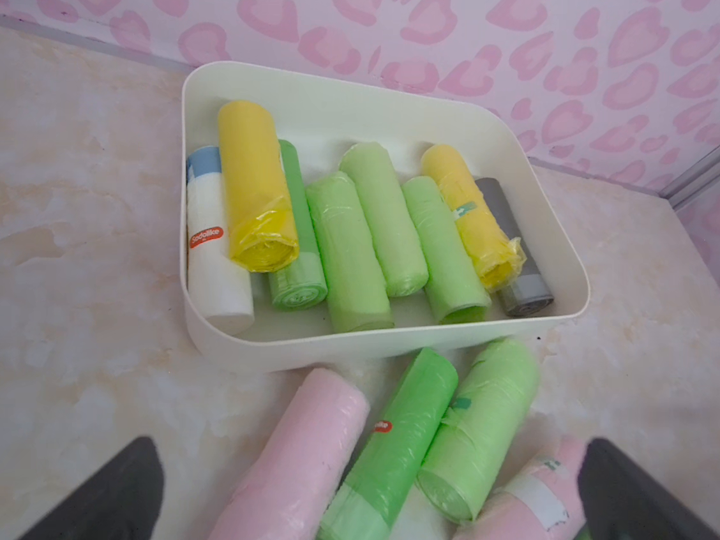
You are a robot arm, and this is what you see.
Q1. How much left-right adjustment before the fingers are lined up with the pink roll at (273, 492)? A rough figure will do.
A1. It's 0.06m left.

Q2. Along the approach direction, how far must the gripper still advance to reach the storage box at (368, 349)? A rough figure will do.
A2. 0.18m along the approach axis.

Q3. Per the end effector's camera, does it need to go up or down to point at the pink roll at (273, 492)?
A3. Camera frame says down.

